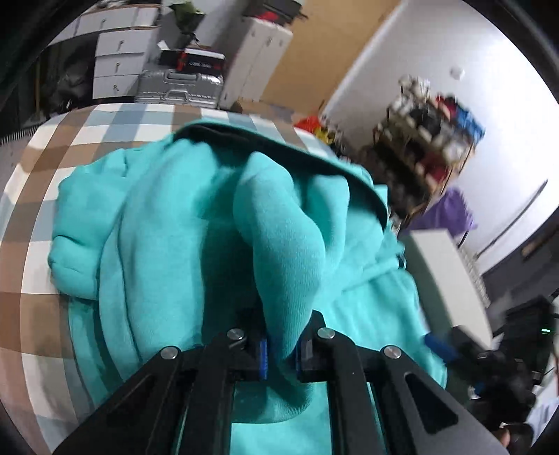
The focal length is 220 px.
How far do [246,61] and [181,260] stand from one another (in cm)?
134.7

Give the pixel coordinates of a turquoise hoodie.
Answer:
(182, 228)

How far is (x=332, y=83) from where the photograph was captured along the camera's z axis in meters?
1.607

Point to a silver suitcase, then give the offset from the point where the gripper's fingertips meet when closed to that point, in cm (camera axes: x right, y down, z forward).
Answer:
(178, 86), offset (-48.2, -77.4, 62.2)

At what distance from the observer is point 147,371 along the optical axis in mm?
53

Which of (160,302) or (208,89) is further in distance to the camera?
(208,89)

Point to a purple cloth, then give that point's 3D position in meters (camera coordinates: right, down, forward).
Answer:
(451, 210), at (1.014, -0.173, 0.951)

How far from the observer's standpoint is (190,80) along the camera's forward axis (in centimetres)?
75.1

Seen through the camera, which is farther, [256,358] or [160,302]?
[160,302]

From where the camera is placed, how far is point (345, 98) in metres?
1.765

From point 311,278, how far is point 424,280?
17.01 inches

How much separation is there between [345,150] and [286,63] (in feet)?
3.000

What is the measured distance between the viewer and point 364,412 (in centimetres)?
3.9

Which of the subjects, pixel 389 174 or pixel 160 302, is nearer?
pixel 160 302

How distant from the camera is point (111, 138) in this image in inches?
9.52

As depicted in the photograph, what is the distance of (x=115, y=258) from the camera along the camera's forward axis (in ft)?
0.351

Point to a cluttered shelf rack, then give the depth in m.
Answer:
[426,140], 0.977 m

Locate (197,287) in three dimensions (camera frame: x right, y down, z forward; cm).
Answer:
(-4.5, 2.6, 11.0)

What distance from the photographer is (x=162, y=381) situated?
0.051m

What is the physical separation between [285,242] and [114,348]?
0.107 metres

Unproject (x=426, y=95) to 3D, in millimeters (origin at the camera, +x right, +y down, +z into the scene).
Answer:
(968, -942, 907)
